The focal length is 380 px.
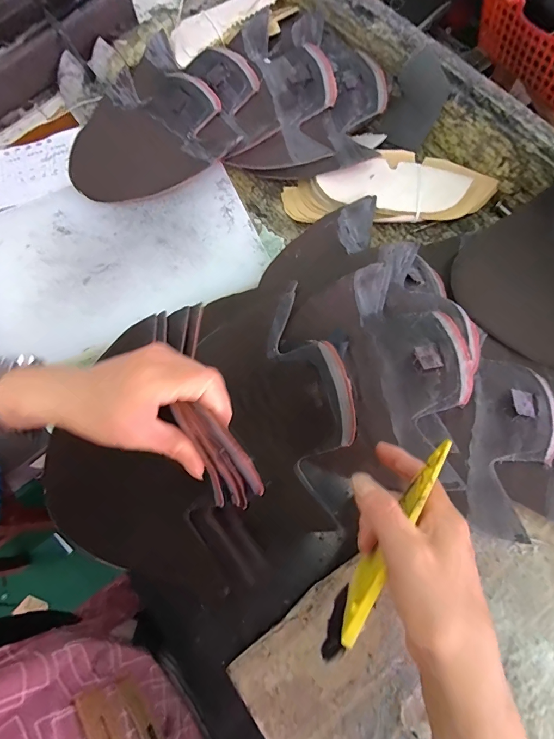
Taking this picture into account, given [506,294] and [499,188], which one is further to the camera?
[499,188]

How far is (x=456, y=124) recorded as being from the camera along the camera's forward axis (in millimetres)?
409

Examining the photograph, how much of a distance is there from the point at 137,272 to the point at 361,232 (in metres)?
0.235

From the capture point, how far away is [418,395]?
31.1 centimetres

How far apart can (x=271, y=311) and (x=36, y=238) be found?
27.8cm

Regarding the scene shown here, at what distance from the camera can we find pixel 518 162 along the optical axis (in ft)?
1.248

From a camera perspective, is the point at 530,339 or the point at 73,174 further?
the point at 73,174

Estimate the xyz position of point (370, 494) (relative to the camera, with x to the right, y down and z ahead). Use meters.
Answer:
(0.054, 0.073, 0.221)

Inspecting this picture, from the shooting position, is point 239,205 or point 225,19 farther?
point 225,19

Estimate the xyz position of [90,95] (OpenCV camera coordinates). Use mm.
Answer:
(-244, -359, 497)

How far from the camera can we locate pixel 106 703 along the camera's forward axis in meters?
0.216

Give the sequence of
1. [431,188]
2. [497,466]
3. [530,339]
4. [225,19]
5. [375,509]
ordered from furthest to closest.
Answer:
[225,19] > [431,188] > [530,339] > [497,466] > [375,509]

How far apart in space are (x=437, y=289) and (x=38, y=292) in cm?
40.0

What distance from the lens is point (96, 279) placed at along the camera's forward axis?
391mm

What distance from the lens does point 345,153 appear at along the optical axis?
41.4cm

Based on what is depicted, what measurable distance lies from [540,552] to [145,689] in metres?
0.300

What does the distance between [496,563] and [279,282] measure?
0.962 feet

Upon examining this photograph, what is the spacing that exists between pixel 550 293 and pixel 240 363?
30.9 centimetres

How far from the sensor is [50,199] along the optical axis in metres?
0.420

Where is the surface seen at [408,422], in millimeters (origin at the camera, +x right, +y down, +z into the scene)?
(106, 43, 307)

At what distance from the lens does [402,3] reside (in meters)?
1.624

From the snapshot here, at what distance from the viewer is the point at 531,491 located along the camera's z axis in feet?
0.969

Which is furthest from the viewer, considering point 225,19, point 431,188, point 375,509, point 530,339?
point 225,19
